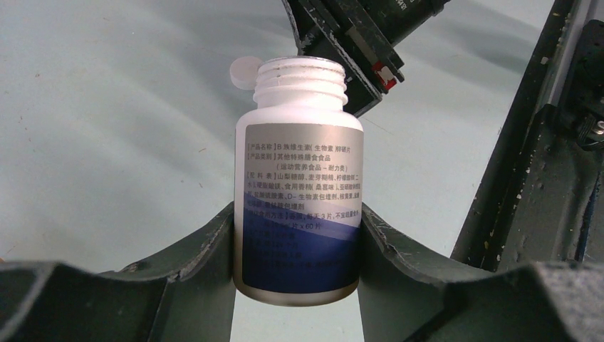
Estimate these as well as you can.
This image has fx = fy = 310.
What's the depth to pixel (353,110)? Its depth is about 21.9 cm.
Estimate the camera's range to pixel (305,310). I'd say 23.5 cm.
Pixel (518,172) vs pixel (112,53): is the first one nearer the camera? Yes.
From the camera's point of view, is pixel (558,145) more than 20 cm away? Yes.
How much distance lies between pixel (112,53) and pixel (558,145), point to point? About 49.6 cm apart.
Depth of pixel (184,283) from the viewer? Estimated at 7.1 cm.
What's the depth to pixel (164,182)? About 27.9 cm from the camera.
